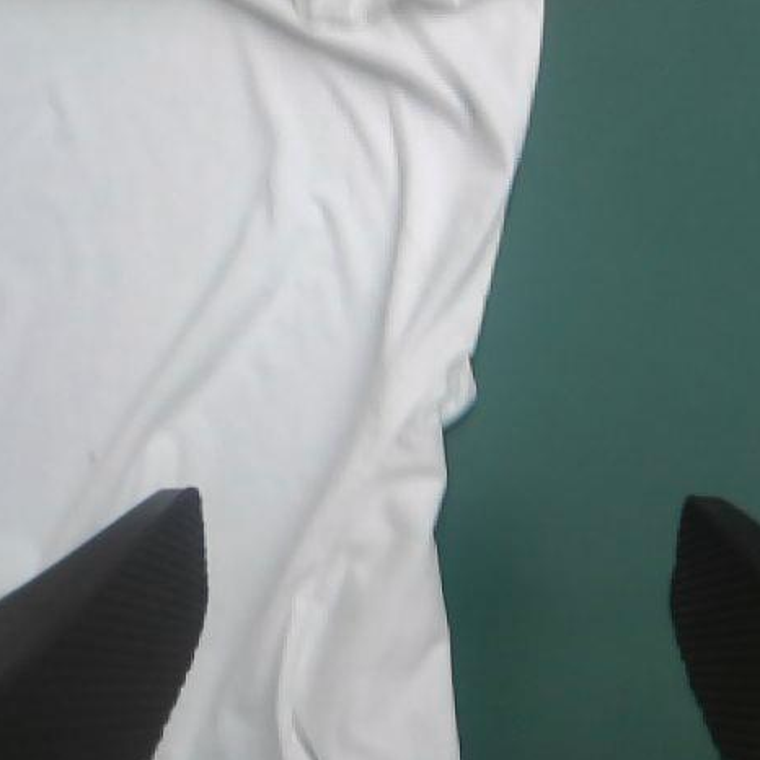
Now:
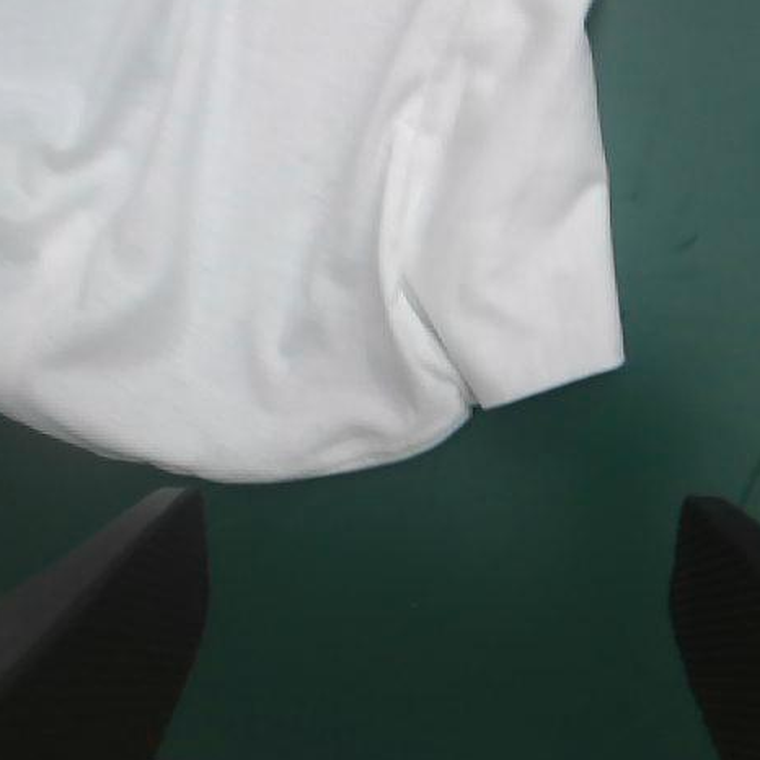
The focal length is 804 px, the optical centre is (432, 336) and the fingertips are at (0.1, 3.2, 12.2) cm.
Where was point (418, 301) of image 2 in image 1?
[307, 739]
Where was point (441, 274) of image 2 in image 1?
[325, 718]
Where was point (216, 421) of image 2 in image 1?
out of view
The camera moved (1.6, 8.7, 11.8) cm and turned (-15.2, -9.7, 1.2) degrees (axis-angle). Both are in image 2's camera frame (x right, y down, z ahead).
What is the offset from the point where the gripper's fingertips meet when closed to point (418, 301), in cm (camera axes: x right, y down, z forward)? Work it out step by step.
Same point in image 1: (307, 739)
Lens distortion: small
With the camera's turn undone = (307, 739) rotated by (15.2, 9.7, -1.2) degrees = (455, 496)
Shift in y = 496 - 301 = 195 px
Pixels from centre = 496 - 336 = 160 px
Depth = (focal length * move down - pixels from centre * move ahead) / shift = (804 * 8.7 - 160 * 11.8) / 195 = (6994.8 - 1888) / 195 = 5106.8 / 195 = 26.2 cm
Right of the camera = (x - centre x) * depth / focal length = (418 - 432) * 26.2 / 804 = -0.5 cm
Down from the camera = (y - centre y) * depth / focal length = (301 - 336) * 26.2 / 804 = -1.1 cm
From the fingertips = (right, down, depth) - fingertips = (-0.5, -1.1, 26.2) - (0.1, 3.2, 12.2) = (-0.6, -4.3, 14.0) cm
Between the fingers? no
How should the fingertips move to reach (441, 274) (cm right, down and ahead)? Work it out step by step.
Same point in image 1: (325, 718)
Lens distortion: small
With the camera's turn undone = (325, 718) rotated by (15.2, 9.7, -1.2) degrees = (471, 479)
Shift in y = 479 - 274 = 205 px
Pixels from centre = 479 - 336 = 143 px
Depth = (focal length * move down - pixels from centre * move ahead) / shift = (804 * 8.7 - 143 * 11.8) / 205 = (6994.8 - 1687.4) / 205 = 5307.4 / 205 = 25.9 cm
Right of the camera = (x - centre x) * depth / focal length = (441 - 432) * 25.9 / 804 = 0.3 cm
Down from the camera = (y - centre y) * depth / focal length = (274 - 336) * 25.9 / 804 = -2.0 cm
From the fingertips = (right, down, depth) - fingertips = (0.3, -2.0, 25.9) - (0.1, 3.2, 12.2) = (0.2, -5.2, 13.7) cm
Between the fingers? no
